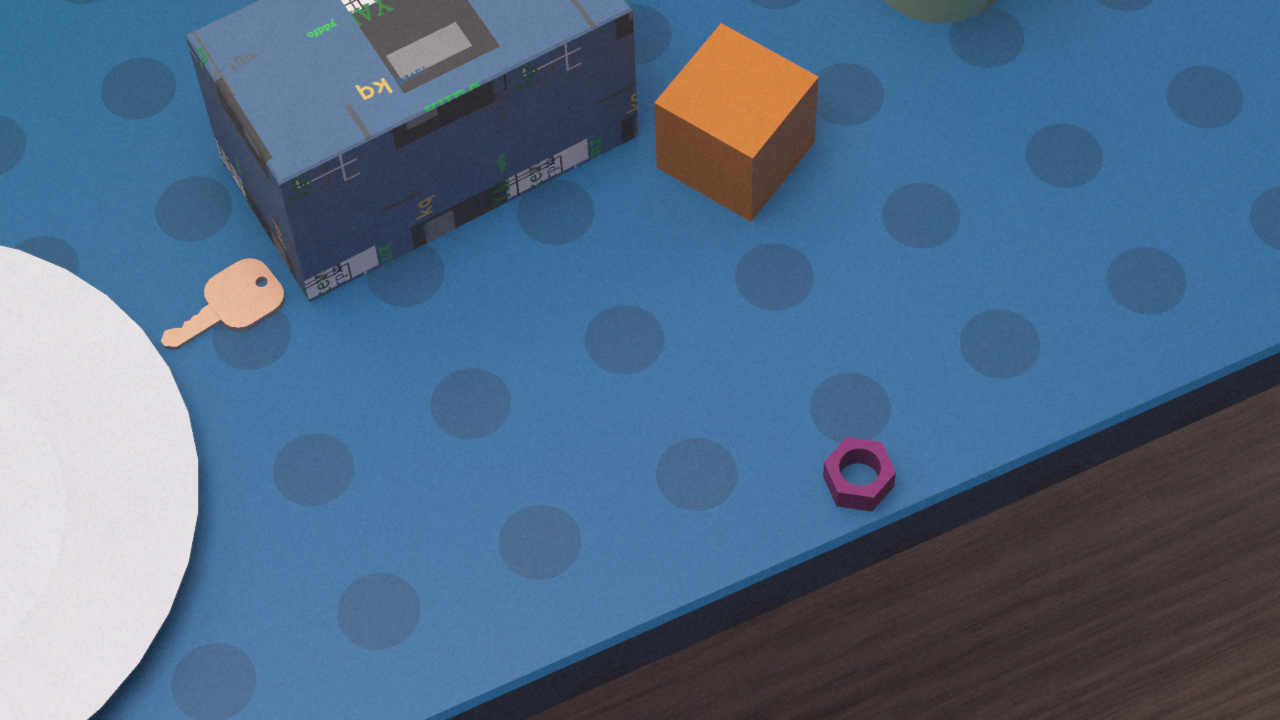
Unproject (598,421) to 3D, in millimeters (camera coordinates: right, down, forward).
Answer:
(-13, 19, 855)

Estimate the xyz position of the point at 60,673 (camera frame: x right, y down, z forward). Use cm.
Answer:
(-17.1, 9.3, 80.5)

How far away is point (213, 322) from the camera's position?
87.3 cm

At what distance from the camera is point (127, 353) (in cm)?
85.6

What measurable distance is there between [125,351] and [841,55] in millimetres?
259

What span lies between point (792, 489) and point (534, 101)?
0.146m

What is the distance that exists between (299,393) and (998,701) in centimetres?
69.5

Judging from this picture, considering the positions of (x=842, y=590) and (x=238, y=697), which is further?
(x=842, y=590)

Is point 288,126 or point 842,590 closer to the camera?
point 288,126

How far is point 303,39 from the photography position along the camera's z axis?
2.763 feet

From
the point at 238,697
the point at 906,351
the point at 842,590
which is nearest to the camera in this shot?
the point at 238,697

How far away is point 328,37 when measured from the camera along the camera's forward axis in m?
0.842

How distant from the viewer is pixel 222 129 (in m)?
0.869

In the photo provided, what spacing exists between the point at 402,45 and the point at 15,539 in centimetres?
19.3

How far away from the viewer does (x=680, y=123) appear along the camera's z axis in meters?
0.868

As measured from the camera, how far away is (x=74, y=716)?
79.6 centimetres

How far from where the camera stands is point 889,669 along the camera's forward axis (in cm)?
147.5
